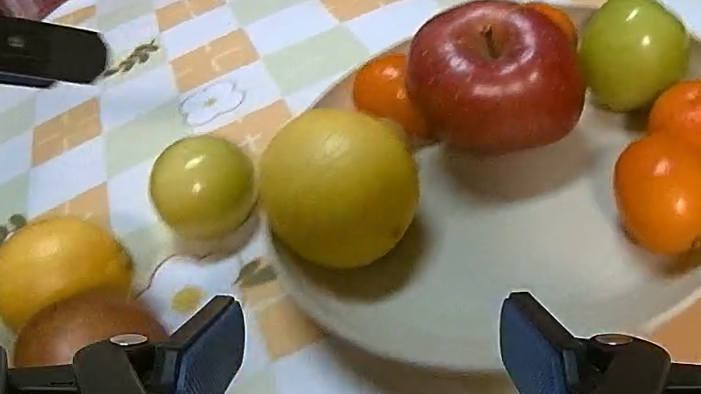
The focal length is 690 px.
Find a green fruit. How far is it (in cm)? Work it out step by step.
Location: (203, 183)
Endpoints: (202, 136), (202, 238)
Span in pixels = 238 − 136 = 102 px
True span ≈ 4.4 cm
Depth = focal length × true span ÷ span in pixels = 690 × 4.4 ÷ 102 = 29.8 cm
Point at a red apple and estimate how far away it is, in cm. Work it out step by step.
Location: (496, 80)
Endpoints: (406, 76), (583, 76)
Span in pixels = 583 − 406 = 177 px
True span ≈ 6.7 cm
Depth = focal length × true span ÷ span in pixels = 690 × 6.7 ÷ 177 = 26.1 cm
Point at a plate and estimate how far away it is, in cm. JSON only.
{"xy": [517, 220], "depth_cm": 25.4}
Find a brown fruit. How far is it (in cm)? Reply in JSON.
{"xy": [66, 327], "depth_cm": 19.7}
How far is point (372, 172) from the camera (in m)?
0.236
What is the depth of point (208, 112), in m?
0.390
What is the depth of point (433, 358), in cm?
19.5
